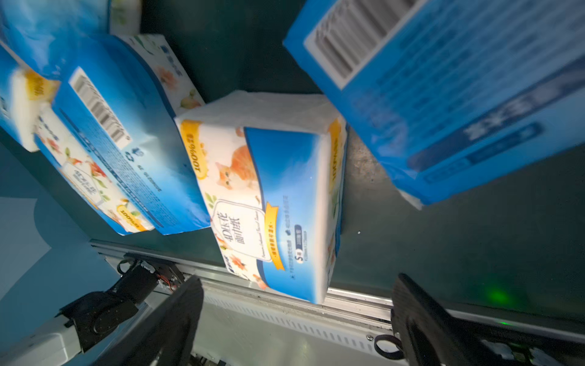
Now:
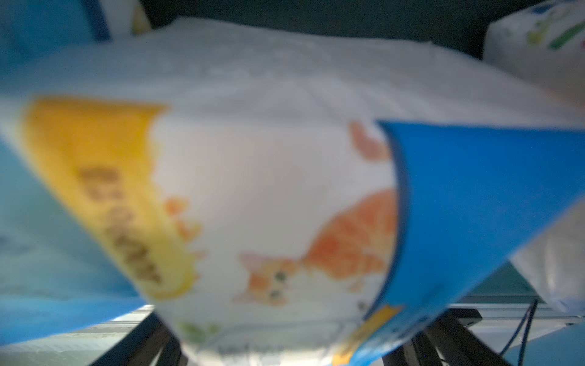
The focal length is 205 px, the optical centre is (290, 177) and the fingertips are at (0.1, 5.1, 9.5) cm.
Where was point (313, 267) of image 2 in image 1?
[234, 171]
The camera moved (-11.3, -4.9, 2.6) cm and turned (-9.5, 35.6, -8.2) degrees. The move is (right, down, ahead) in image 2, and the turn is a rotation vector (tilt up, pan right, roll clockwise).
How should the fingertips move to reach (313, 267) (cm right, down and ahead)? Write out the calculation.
Same point in image 1: (234, 171)
Lens distortion: small
Without the rotation = (234, 171) rotated by (9.5, -35.6, 8.2) degrees = (39, 97)
Shift in x = 39 - 313 = -274 px
Pixels from centre = 39 - 290 = -251 px
Depth = (focal length × move right - pixels from centre × move ahead) / shift = (205 × (-11.3) - (-251) × 2.6) / (-274) = (-2316.5 - (-652.6)) / (-274) = -1663.9 / (-274) = 6.1 cm
Right of the camera ≈ 0.7 cm
Down from the camera ≈ 2.5 cm
Offset = (right, down, depth) - fingertips = (0.7, 2.5, 6.1) - (0.1, 5.1, 9.5) = (0.6, -2.6, -3.4) cm
Would the fingertips close on that exact spot? no
